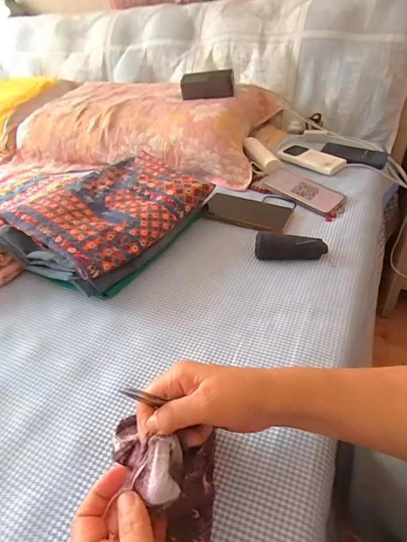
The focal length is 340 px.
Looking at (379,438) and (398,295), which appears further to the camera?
(398,295)

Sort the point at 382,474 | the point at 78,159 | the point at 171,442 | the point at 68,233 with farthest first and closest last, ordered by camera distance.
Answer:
the point at 78,159 → the point at 68,233 → the point at 382,474 → the point at 171,442

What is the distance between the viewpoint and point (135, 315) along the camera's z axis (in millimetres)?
628

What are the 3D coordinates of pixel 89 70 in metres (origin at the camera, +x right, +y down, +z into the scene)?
(-0.395, -0.692, 1.185)

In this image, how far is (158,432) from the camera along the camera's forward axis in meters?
0.272

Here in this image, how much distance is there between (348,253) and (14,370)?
55.0cm

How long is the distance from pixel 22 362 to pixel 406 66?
1.043 metres

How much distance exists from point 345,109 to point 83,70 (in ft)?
2.909

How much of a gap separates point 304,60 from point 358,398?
89.7 centimetres

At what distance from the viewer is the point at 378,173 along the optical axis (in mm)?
762

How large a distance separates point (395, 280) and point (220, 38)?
870 mm

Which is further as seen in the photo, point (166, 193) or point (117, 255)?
point (166, 193)

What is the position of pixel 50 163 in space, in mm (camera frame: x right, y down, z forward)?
(-414, -289, 925)

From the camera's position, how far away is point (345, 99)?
0.889m

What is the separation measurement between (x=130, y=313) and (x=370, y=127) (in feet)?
2.534

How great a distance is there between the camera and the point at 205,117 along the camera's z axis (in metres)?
0.776

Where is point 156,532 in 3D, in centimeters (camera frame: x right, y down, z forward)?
(-3.7, 20.5, 26.8)

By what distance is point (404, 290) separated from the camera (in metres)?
1.035

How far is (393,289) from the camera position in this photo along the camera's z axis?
104.7 cm

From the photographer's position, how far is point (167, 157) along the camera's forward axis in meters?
0.784

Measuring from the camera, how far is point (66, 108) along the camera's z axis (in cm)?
89.8

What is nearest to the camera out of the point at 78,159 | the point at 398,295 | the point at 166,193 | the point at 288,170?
the point at 166,193

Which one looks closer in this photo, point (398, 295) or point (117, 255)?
point (117, 255)
